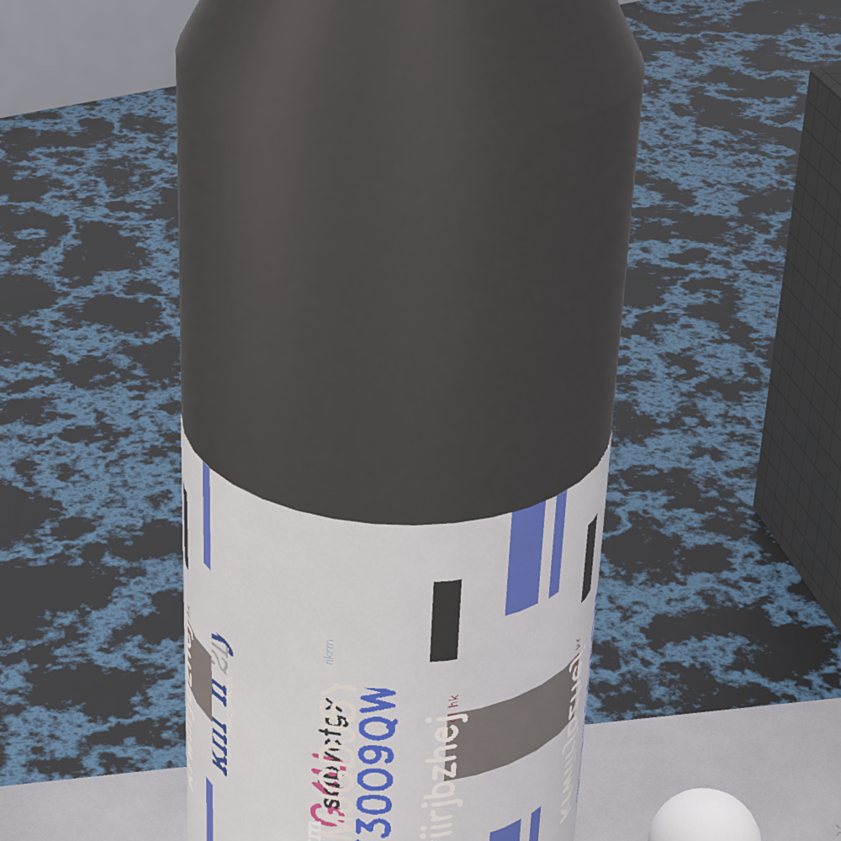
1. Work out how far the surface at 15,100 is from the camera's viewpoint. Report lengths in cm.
The surface at 15,100 is at a depth of 321 cm.
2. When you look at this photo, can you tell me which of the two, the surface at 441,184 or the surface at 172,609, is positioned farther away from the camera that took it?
Checking the surface at 441,184 against the surface at 172,609, the farther from the camera turns out to be the surface at 172,609.
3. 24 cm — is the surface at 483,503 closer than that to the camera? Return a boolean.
False
